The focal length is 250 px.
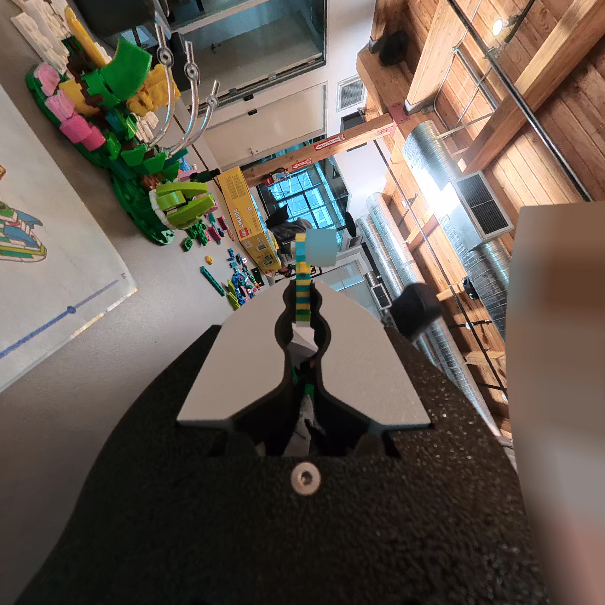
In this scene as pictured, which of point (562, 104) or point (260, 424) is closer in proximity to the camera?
point (260, 424)

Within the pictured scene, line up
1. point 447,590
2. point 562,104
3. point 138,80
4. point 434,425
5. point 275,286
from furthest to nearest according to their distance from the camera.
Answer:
point 562,104
point 138,80
point 275,286
point 434,425
point 447,590

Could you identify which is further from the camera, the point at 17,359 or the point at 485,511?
the point at 17,359

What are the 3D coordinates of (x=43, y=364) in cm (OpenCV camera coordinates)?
(-8.6, 2.1, 8.4)

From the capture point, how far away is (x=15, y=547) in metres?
0.062

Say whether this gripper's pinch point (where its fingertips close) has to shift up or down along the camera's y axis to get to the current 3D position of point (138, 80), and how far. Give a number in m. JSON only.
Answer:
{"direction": "up", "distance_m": 0.114}

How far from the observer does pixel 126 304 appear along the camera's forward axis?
13.5 centimetres

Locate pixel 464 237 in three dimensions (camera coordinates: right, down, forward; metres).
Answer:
(1.673, -0.675, 2.620)

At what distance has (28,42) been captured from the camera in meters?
0.137

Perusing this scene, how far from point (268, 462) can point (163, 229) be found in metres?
0.190

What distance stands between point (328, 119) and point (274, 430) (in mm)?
5802

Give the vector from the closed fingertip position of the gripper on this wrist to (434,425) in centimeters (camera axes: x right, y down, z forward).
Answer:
(3.3, 4.0, -8.1)

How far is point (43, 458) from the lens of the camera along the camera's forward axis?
0.244 feet

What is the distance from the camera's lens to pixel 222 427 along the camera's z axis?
0.205 ft

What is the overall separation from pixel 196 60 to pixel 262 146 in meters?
1.464

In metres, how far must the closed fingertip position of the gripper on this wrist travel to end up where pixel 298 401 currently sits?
0.152

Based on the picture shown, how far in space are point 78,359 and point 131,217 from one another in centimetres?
11.3

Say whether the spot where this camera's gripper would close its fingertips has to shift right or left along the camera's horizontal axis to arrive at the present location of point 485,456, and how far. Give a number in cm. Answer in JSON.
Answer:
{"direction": "right", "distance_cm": 4.1}

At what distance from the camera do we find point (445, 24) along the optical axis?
258.3cm

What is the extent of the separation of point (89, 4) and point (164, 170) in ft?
0.524

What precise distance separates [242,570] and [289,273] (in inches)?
79.91

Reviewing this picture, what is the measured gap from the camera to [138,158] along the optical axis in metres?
0.158

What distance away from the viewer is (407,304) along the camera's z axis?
26.8cm

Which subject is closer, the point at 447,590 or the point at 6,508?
the point at 447,590

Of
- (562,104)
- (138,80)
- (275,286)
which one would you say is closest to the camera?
(275,286)

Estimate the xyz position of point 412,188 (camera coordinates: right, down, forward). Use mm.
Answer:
(2062, -2145, 4766)

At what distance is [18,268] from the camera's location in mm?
88
